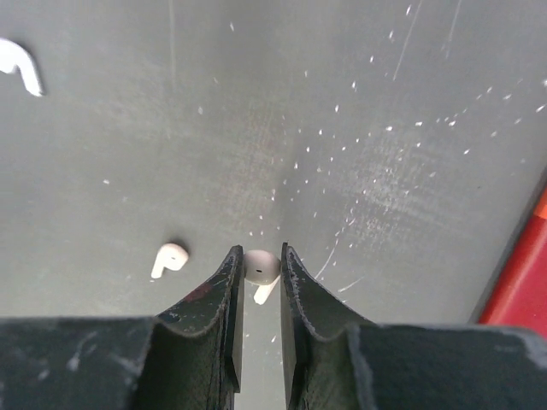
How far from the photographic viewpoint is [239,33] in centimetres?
18.0

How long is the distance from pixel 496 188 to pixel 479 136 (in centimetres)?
3.2

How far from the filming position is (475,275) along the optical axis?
20.2 centimetres

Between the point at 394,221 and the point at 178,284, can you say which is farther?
the point at 178,284

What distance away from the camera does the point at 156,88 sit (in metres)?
0.193

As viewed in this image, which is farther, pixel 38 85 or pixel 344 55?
pixel 38 85

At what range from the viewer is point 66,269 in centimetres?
23.6

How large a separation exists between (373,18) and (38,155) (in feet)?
0.711

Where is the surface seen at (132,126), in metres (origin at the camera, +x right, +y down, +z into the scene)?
(-0.085, -0.049, 0.202)

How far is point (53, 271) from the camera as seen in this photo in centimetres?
23.8

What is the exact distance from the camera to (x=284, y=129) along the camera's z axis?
19.2 centimetres

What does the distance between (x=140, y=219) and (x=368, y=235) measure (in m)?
0.146

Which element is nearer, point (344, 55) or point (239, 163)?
point (344, 55)

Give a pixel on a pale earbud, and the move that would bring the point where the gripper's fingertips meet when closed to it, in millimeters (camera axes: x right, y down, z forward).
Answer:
(261, 266), offset (-1, 5, -2)

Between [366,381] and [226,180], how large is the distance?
18.0 centimetres

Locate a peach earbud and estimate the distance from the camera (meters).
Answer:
(170,258), 0.210 meters

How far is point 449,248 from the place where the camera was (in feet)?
0.656

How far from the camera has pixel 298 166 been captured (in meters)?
0.197

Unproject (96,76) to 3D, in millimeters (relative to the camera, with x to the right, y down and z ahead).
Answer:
(-105, -77, 196)
